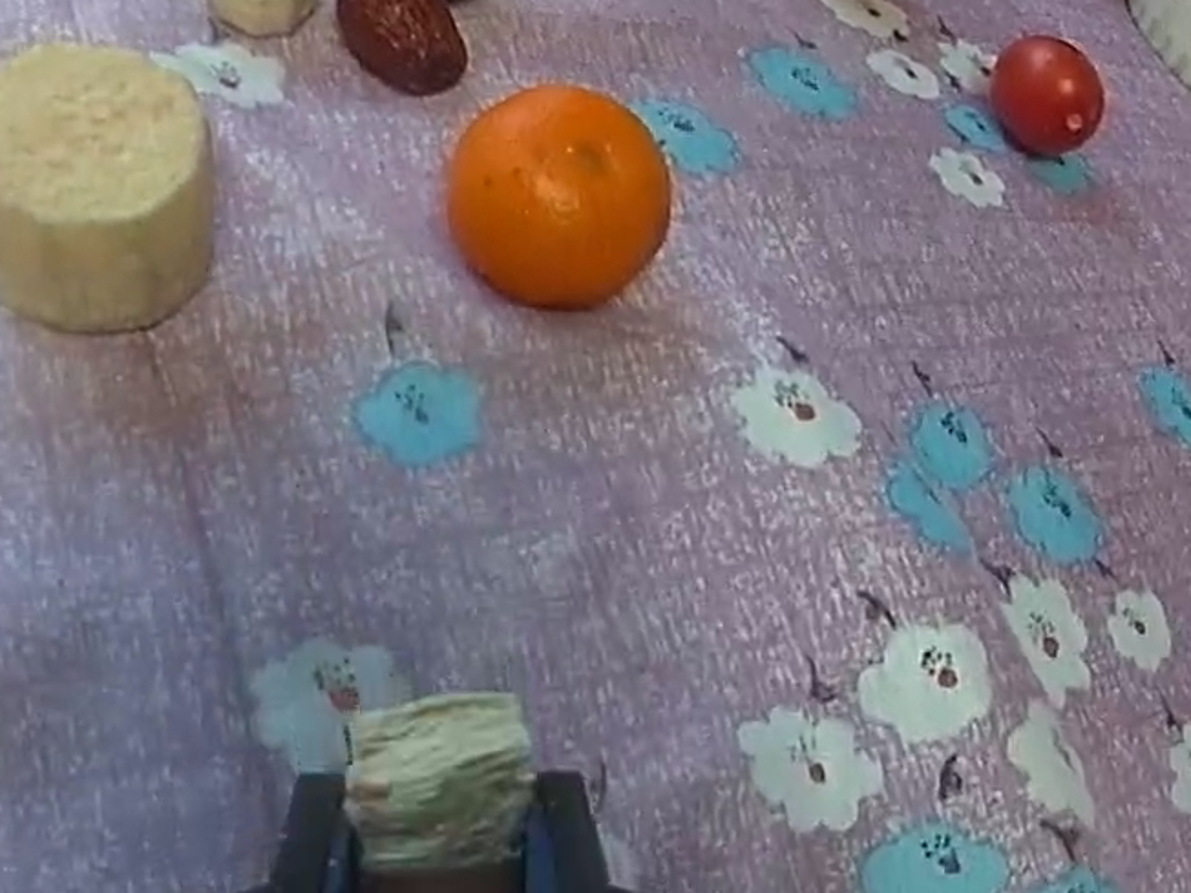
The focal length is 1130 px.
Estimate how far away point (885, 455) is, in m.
0.168
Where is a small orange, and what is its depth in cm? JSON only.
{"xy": [554, 170], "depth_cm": 15.9}
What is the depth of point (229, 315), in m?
0.166
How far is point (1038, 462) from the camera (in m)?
0.191
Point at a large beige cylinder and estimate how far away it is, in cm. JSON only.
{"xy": [77, 154], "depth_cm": 14.1}
